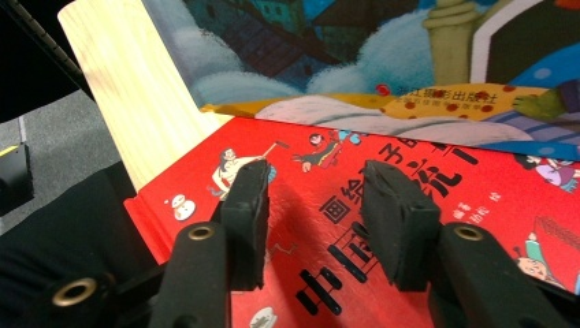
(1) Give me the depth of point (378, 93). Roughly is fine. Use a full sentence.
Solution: The z-distance from the camera to point (378, 93) is 11 cm.
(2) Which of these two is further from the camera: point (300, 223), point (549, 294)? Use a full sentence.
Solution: Checking point (300, 223) against point (549, 294), the farther from the camera turns out to be point (300, 223).
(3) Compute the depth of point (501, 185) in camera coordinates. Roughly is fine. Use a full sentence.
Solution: The scene depth at point (501, 185) is 11 cm.
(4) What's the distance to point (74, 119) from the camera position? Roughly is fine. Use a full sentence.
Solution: Relative to the camera, point (74, 119) sits at a depth of 126 cm.
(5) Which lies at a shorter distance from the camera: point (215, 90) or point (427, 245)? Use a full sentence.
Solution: Point (215, 90) and point (427, 245) differ in depth, and the closer of them is point (427, 245).
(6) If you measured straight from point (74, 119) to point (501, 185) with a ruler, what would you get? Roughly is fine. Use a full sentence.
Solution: The direct distance between point (74, 119) and point (501, 185) works out to 153 cm.
